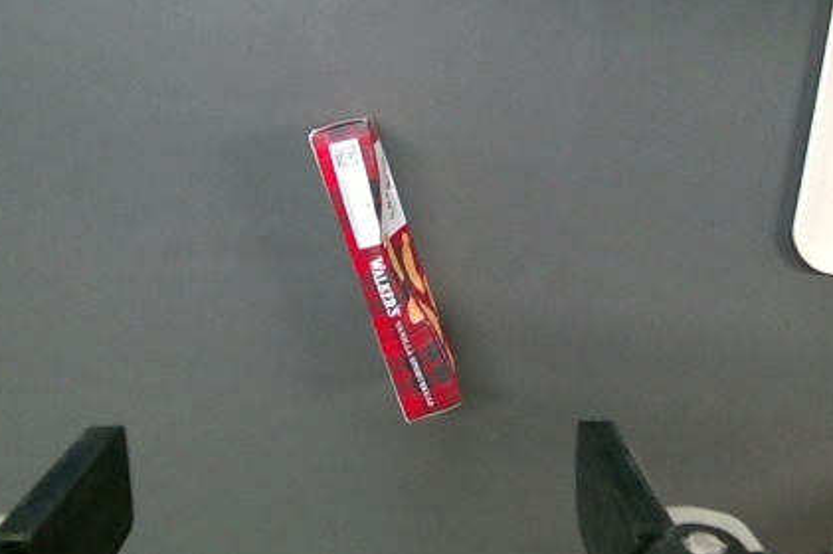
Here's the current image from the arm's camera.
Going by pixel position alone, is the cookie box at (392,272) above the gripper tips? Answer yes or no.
Yes.

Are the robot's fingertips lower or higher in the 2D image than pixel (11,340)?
Lower.

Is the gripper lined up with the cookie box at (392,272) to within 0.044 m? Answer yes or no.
No.

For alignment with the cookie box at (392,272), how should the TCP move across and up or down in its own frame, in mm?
right 7, then down 70

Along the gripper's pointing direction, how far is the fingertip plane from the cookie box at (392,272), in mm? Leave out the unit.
360

